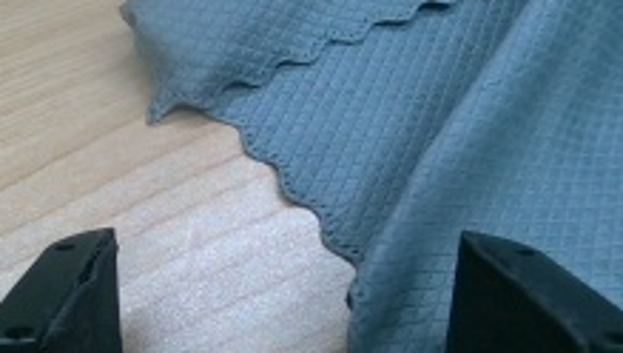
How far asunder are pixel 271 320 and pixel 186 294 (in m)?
0.016

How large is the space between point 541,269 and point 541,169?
39mm

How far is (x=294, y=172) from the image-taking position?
121mm

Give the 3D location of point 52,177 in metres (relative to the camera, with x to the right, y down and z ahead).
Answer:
(-0.053, 0.000, 0.120)

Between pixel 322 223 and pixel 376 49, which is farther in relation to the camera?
pixel 376 49

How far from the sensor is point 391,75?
0.136m

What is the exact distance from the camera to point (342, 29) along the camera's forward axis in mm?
143

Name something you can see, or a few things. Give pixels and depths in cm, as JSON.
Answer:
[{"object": "cloth", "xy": [587, 115], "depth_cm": 12.8}]

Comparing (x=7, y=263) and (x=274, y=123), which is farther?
(x=274, y=123)

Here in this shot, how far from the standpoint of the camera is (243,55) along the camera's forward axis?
0.420ft

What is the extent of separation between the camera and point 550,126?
0.403 feet

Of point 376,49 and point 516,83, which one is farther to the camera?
point 376,49

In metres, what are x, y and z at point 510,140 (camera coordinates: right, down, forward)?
(0.035, -0.006, 0.117)

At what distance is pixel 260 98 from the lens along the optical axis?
129mm

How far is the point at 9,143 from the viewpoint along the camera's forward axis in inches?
4.89

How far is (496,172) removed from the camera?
0.373 ft

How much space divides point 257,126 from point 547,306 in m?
0.072

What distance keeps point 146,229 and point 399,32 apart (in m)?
0.072
